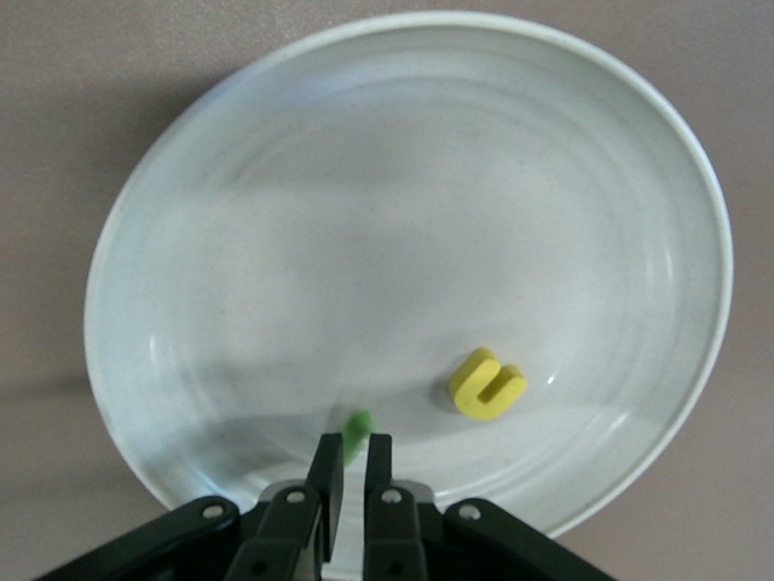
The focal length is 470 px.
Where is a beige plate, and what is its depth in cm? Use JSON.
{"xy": [399, 218], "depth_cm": 14.6}
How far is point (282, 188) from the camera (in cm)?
13.7
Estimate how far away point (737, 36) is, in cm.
13.9
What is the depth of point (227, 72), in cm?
12.7
